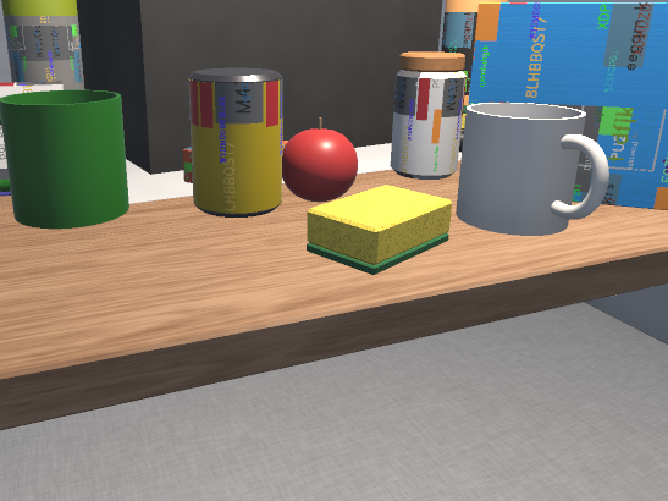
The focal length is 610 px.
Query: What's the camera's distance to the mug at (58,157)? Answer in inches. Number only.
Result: 16.6
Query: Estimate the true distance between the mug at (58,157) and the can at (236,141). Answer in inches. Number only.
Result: 5.1
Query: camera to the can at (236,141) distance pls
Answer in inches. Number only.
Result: 17.8
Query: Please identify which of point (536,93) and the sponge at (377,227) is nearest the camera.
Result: sponge at (377,227)
